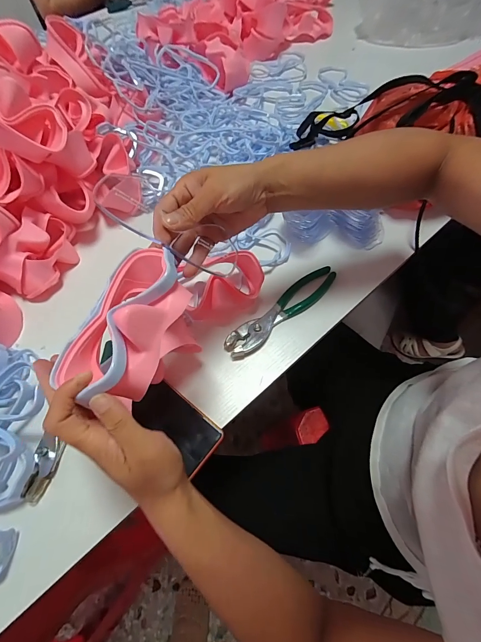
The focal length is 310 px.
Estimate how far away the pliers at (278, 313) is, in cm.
44.9
